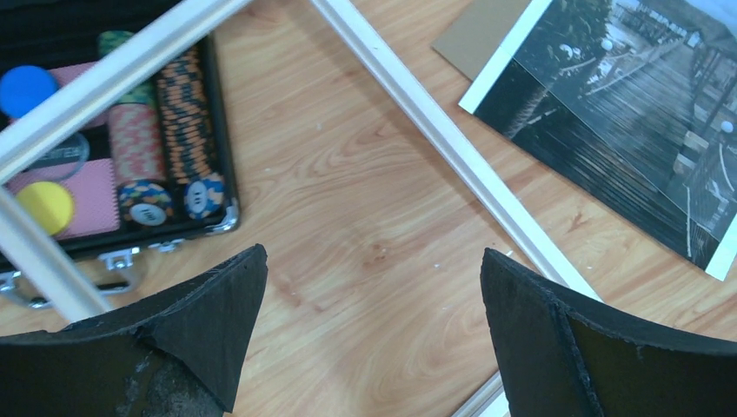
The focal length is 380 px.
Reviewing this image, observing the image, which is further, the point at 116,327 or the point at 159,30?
the point at 159,30

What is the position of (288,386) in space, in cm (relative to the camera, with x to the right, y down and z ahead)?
(-7.8, 15.6, 33.6)

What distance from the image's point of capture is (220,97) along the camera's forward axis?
34.3 centimetres

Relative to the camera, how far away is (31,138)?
0.974 ft

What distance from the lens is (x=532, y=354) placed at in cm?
10.1

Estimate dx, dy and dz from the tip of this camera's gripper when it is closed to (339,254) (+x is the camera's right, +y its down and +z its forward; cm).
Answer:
(-3.2, 2.3, 20.3)

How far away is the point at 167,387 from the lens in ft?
0.255

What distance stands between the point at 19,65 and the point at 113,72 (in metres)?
0.125

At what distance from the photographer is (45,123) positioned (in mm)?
296

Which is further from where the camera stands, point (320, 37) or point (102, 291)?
point (320, 37)

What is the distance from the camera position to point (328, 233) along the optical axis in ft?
1.165

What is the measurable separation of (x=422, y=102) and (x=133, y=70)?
244 mm

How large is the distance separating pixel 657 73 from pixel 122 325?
0.487m

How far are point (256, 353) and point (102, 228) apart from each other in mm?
174

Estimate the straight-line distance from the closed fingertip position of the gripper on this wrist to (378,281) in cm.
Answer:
20.7

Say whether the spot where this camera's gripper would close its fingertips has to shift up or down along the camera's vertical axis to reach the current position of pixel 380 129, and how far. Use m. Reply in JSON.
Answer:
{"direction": "up", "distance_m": 0.098}

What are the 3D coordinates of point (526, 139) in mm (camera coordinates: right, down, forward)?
(148, -71, 367)

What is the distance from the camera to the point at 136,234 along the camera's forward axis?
0.310m

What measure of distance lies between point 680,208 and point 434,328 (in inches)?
10.54

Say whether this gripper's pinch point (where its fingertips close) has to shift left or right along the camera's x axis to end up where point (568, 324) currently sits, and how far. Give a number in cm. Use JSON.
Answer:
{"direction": "right", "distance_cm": 4.5}

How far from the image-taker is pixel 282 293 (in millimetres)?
347

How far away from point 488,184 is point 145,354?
298 millimetres

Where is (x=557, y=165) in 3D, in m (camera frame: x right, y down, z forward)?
(0.177, -0.046, 0.364)

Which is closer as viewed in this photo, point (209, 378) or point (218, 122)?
point (209, 378)

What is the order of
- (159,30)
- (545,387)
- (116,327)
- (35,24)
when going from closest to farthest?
1. (116,327)
2. (545,387)
3. (159,30)
4. (35,24)

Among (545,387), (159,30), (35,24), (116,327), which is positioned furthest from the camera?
(35,24)

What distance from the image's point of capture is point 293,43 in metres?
0.378
